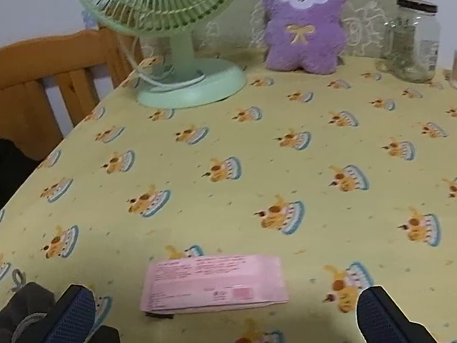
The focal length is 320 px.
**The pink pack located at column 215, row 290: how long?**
Approximately 9.3 cm.

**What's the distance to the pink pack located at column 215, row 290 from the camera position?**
Approximately 19.2 cm.

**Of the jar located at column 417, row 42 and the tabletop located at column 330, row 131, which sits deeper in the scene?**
The jar.

